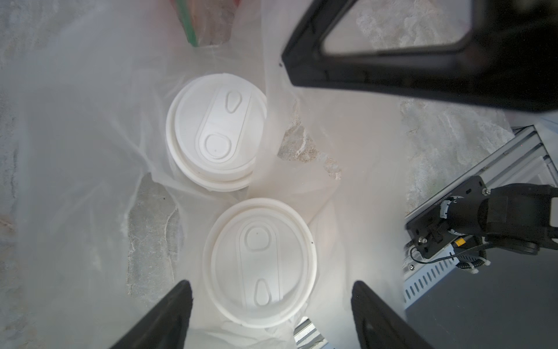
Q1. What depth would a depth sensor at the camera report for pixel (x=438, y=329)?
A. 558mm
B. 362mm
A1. B.

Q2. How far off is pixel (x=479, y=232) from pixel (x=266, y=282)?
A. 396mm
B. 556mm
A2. A.

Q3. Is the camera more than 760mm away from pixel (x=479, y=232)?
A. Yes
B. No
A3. B.

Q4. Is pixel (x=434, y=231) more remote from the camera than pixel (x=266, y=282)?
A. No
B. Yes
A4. B.

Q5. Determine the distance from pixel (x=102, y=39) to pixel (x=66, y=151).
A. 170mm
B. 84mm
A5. A.

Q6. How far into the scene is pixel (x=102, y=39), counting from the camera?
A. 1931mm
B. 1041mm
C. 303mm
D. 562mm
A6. C.

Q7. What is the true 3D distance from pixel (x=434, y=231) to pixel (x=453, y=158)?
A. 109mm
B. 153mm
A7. B.

